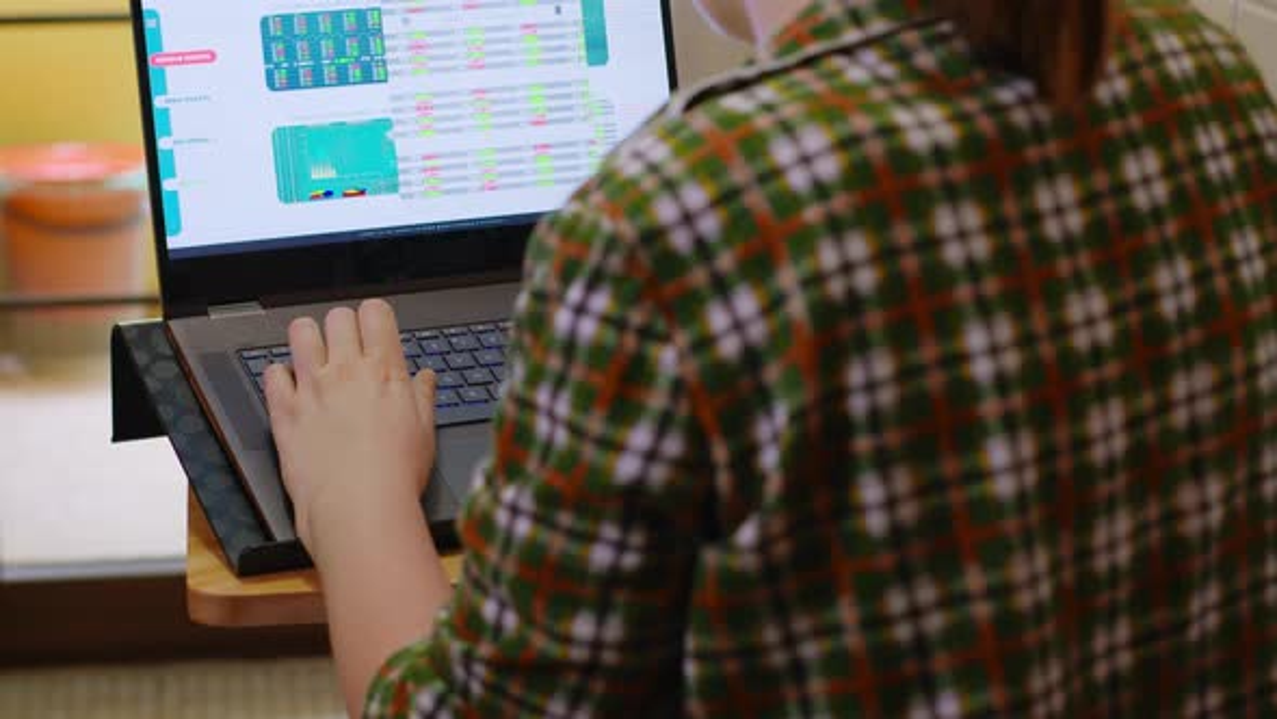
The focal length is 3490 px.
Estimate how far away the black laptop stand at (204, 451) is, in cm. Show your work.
Endpoints: (113, 326), (266, 574)
Actual size ≈ 16.9 cm
Size in the image = √((266 − 113)² + (574 − 326)²) = 291 px
Distance from the camera = focal length × actual size / size in the image = 3490 × 16.9 / 291 = 202.7 cm
